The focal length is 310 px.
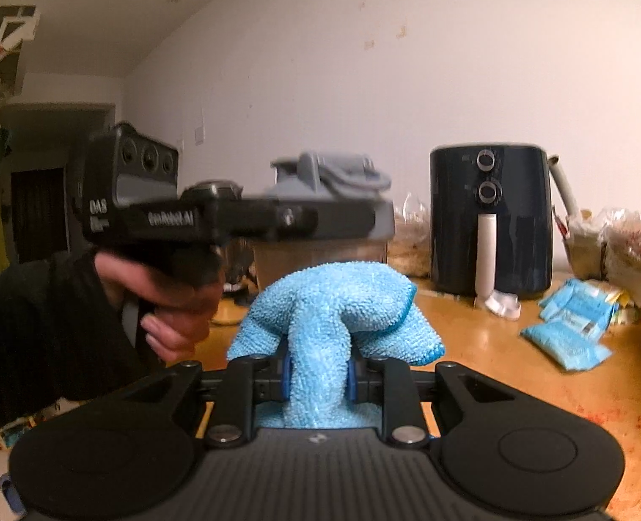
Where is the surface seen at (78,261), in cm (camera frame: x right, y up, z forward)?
(-18.7, 0.0, 19.1)

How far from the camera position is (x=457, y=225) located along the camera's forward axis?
1.788 feet

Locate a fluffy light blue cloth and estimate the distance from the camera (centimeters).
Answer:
[331, 310], 10.2 centimeters

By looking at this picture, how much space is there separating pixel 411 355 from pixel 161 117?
2309mm

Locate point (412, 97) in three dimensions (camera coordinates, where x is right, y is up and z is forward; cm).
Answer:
(31.9, 56.4, 94.8)

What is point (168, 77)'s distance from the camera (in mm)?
1741

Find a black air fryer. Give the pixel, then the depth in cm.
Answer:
(492, 216), 45.4 cm

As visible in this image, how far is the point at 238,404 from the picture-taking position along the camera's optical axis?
0.219 feet

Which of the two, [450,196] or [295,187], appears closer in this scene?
[295,187]

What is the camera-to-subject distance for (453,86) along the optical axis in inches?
33.87

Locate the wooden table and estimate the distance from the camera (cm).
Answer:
[486,361], 31.4 cm

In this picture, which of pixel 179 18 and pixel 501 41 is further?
pixel 179 18

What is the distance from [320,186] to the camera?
163 millimetres

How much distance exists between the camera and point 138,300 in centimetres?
20.1

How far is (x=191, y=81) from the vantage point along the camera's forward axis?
62.87 inches

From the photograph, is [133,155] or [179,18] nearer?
[133,155]

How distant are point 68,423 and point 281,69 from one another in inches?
58.54

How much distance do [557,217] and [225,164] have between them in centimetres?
145.5

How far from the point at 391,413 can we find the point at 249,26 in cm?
180.6

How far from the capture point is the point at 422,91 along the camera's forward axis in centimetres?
92.2
